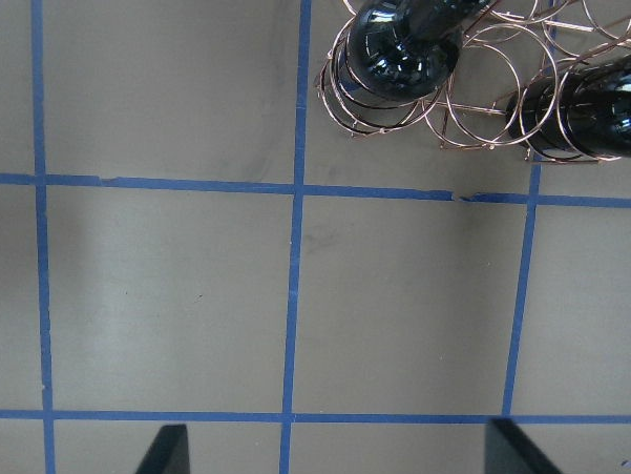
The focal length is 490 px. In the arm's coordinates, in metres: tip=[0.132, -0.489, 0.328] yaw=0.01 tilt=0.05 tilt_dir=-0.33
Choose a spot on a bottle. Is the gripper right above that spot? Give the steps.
Bottle: pixel (594, 104)
Going straight down, the gripper lands at: (293, 274)
Error right in the image ≈ 0.205 m
Error up in the image ≈ 0.137 m
Image right, in the arm's axes = (cos(yaw), sin(yaw)) = (cos(0.01), sin(0.01)) = (1.000, 0.010)
Image up, in the arm's axes = (-sin(yaw), cos(yaw)) = (-0.010, 1.000)
Move = error right × image right + error up × image up = 0.205 × (1.000, 0.010) + 0.137 × (-0.010, 1.000) = (0.204, 0.139) m
Goal = tip + move = (0.132, -0.489) + (0.204, 0.139) = (0.336, -0.350) m
Distance to move = √(0.204² + 0.139²) = 0.247 m
Lined up (within 0.02 m)? 0.247 ≥ 0.02, so no
